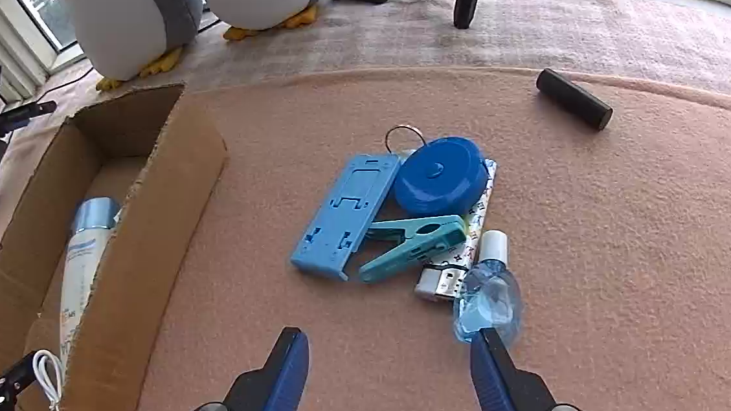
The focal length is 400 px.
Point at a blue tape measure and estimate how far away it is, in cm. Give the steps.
Pixel: (438, 180)
Edge pixels: (394, 179), (488, 173)
Apparent size = sqrt((488 - 394)^2 + (179 - 173)^2) = 94 px
Actual size: about 5.0 cm
Depth = focal length * actual size / apparent size = 400 * 5.0 / 94 = 21.3 cm
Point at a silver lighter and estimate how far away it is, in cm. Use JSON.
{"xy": [438, 283], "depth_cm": 18.2}
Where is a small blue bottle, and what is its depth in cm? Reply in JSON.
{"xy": [490, 296], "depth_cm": 16.9}
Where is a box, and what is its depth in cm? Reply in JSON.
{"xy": [140, 251], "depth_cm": 18.7}
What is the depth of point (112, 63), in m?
0.354
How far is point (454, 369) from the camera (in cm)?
17.1
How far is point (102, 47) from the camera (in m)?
0.334
